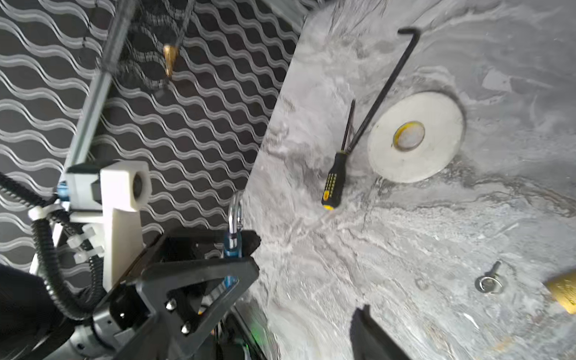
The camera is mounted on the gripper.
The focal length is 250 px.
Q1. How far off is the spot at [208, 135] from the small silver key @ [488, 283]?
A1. 60.0cm or so.

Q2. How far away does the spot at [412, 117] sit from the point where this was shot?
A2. About 36.4cm from the camera.

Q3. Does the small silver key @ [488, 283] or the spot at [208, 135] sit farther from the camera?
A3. I think the spot at [208, 135].

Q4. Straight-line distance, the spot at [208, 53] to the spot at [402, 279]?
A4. Somewhere around 61.4cm.

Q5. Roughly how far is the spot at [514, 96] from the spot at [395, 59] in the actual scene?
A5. About 17.6cm apart.

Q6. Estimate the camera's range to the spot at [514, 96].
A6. The depth is 29.7cm.

